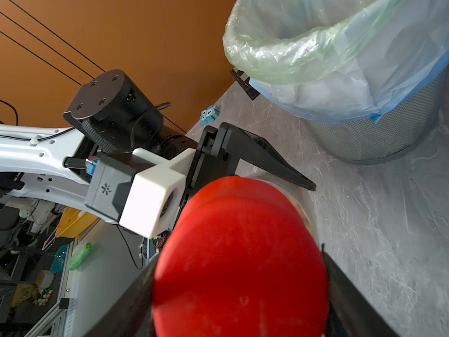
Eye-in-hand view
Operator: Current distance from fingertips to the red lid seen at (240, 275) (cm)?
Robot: 3.0
